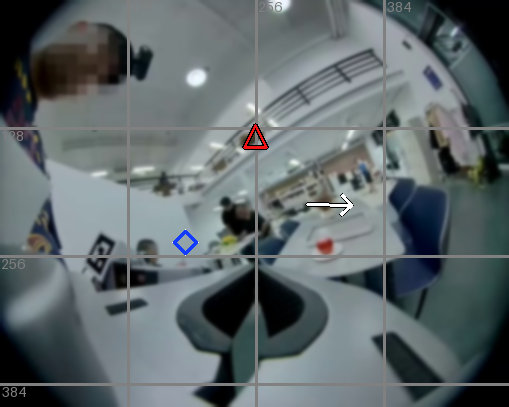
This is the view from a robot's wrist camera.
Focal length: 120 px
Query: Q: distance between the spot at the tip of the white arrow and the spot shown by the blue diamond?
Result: ~3.12 m
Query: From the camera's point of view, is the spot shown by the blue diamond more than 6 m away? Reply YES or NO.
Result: NO
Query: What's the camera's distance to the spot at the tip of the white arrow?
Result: ~1.02 m
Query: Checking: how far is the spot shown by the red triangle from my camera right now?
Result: ~3.59 m
